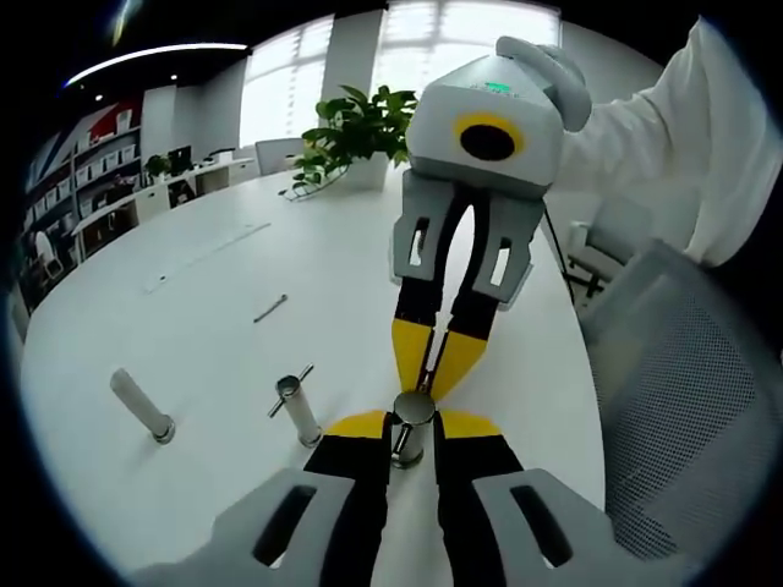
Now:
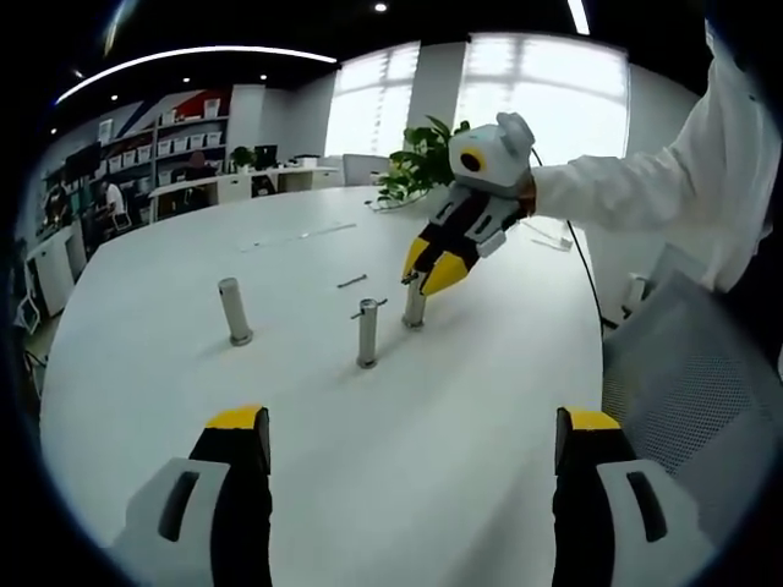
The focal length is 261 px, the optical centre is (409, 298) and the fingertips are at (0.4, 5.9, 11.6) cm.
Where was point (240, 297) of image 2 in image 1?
[139, 390]
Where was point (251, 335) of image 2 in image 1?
[172, 426]
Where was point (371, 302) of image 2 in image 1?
[290, 386]
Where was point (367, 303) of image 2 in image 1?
[286, 390]
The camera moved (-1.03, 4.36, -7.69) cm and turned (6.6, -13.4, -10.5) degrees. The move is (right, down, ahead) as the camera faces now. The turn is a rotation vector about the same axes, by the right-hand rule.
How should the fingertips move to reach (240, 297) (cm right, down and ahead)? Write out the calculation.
Match in image 1: (139, 390)
Lens distortion: too large to triangulate
Depth ≈ 20.6 cm
Right of the camera ≈ -15.8 cm
Down from the camera ≈ -0.1 cm
From the fingertips = (right, down, depth) - fingertips = (-15.8, -0.1, 20.6) - (0.4, 5.9, 11.6) = (-16.2, -6.0, 9.0) cm
Between the fingers? no
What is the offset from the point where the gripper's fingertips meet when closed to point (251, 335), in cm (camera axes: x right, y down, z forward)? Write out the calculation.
Match in image 1: (172, 426)
Lens distortion: too large to triangulate
Depth ≈ 22.7 cm
Right of the camera ≈ -16.0 cm
Down from the camera ≈ 3.7 cm
From the fingertips = (right, down, depth) - fingertips = (-16.0, 3.7, 22.7) - (0.4, 5.9, 11.6) = (-16.4, -2.2, 11.1) cm
Between the fingers? no
